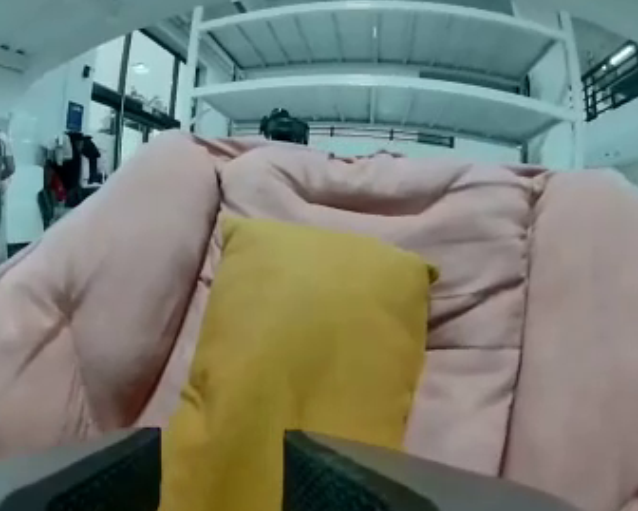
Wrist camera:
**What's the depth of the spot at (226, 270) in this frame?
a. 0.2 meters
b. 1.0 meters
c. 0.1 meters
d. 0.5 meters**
a. 0.2 meters

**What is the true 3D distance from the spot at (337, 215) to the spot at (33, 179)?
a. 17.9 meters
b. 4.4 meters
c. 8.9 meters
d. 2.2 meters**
b. 4.4 meters

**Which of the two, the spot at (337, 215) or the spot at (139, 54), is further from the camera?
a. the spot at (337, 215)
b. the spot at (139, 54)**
b. the spot at (139, 54)

